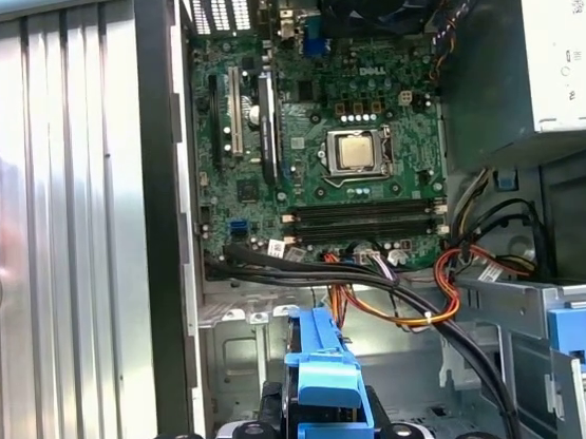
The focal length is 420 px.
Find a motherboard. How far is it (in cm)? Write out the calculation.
Pixel: (319, 155)
Edge pixels: (196, 152), (440, 152)
Apparent size = 440 - 196 = 244 px
Actual size: about 24.5 cm
Distance = focal length * actual size / apparent size = 420 * 24.5 / 244 = 42.2 cm
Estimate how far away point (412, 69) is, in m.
0.424
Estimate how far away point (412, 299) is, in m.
0.347
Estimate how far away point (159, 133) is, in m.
0.256
